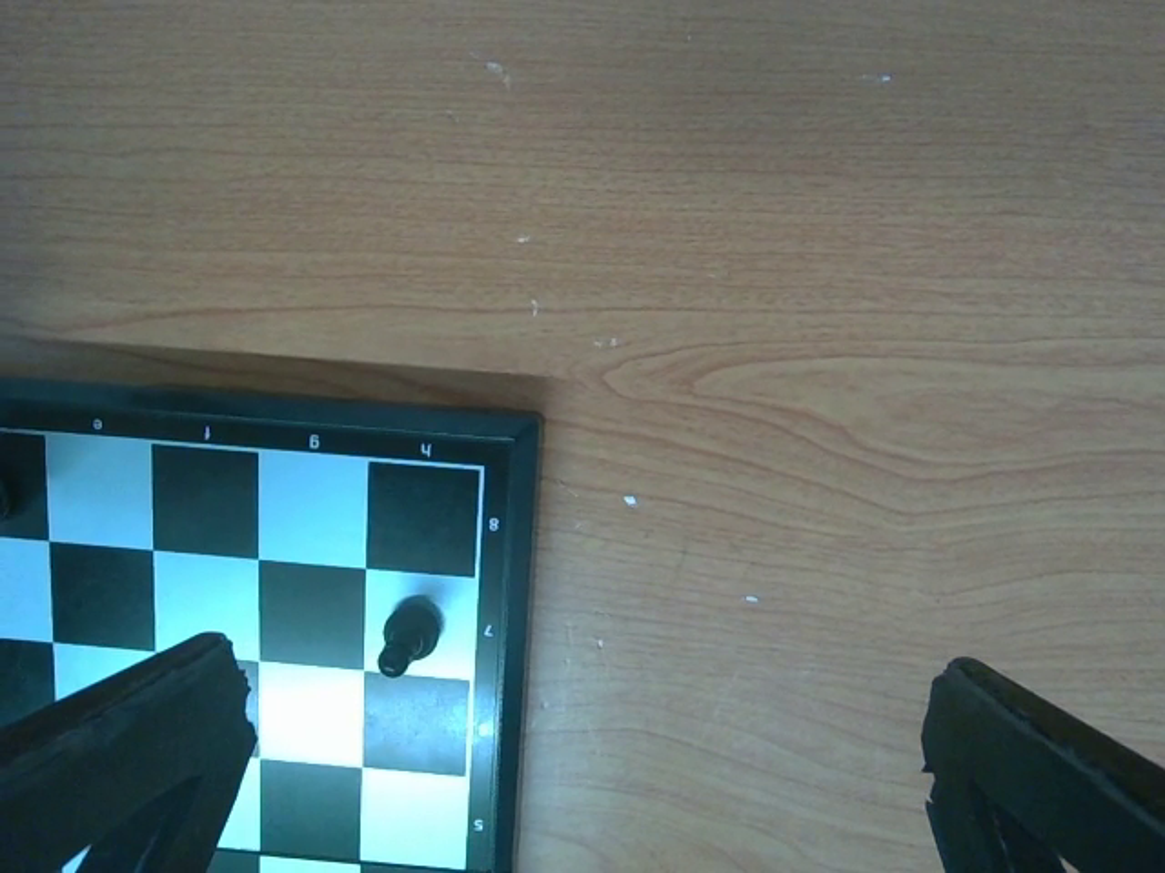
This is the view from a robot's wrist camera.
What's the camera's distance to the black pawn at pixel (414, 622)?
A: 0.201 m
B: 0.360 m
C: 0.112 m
A
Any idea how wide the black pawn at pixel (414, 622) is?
0.015 m.
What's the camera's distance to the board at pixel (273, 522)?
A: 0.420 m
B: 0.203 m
B
